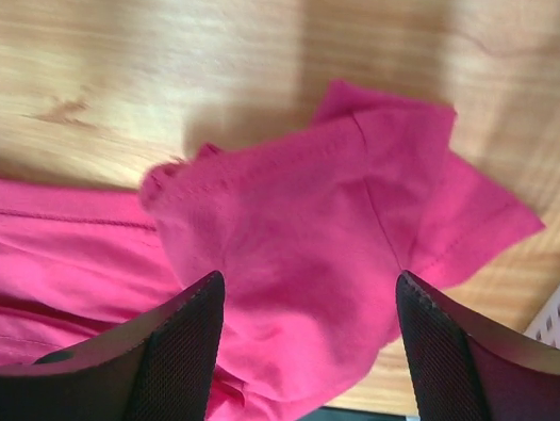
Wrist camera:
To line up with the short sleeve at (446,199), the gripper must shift right.
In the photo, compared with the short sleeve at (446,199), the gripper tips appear lower.
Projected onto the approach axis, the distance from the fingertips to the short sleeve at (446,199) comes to 4 centimeters.
